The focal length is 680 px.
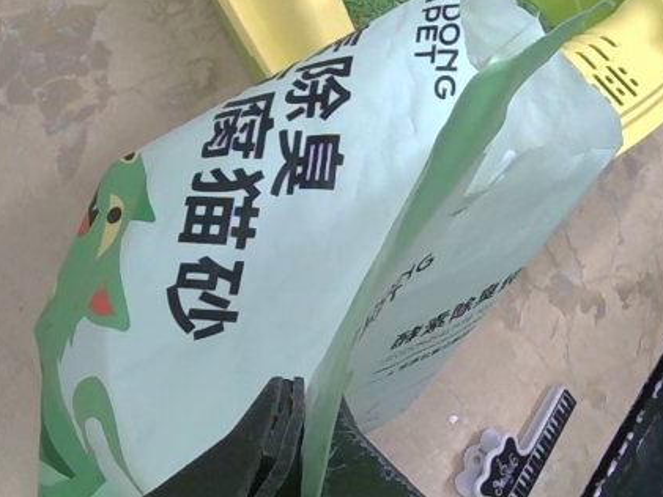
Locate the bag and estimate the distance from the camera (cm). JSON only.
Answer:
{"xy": [295, 225], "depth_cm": 21.3}

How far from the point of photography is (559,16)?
510 mm

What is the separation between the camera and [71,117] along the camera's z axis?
40.2 centimetres

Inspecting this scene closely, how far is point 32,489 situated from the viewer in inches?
13.27

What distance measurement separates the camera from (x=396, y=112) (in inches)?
8.32

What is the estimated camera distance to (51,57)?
1.346ft

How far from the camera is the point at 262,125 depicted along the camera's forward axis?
0.226m

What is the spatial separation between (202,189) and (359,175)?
0.055 metres

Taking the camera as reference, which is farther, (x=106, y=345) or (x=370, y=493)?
(x=106, y=345)

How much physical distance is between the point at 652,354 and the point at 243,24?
0.350m

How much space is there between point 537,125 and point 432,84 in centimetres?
3.6

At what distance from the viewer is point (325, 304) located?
0.666 feet

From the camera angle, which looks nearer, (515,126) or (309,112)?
(515,126)

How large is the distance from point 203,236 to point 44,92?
0.237 m

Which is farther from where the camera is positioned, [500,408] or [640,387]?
[640,387]

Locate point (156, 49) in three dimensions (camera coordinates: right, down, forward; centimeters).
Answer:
(-11.0, -12.5, 43.1)

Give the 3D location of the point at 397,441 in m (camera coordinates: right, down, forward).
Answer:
(0.039, 0.115, 0.397)

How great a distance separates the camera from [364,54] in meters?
0.220
